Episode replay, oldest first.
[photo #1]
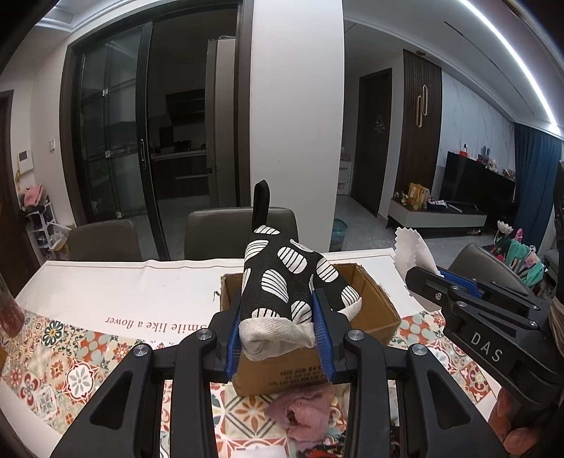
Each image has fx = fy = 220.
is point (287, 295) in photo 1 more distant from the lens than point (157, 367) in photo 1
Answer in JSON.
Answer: {"value": true}
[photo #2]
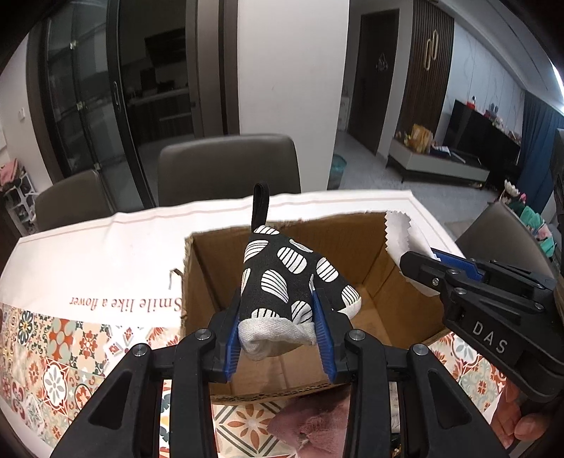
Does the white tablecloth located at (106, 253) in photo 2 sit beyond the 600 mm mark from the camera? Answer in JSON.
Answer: {"value": false}
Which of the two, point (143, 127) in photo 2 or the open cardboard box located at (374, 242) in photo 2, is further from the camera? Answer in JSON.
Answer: {"value": "point (143, 127) in photo 2"}
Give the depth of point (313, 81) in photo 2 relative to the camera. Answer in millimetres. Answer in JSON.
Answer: {"value_mm": 966}
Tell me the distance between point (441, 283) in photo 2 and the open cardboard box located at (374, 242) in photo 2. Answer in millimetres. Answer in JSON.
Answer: {"value_mm": 164}
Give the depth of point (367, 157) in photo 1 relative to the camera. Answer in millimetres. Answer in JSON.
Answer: {"value_mm": 2947}
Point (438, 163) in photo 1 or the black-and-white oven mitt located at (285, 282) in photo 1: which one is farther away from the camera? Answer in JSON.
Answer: {"value": "point (438, 163) in photo 1"}
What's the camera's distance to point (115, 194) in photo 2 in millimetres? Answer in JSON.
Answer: {"value_mm": 1360}
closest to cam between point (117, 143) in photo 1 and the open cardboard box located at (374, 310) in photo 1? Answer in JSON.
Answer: {"value": "open cardboard box located at (374, 310) in photo 1"}
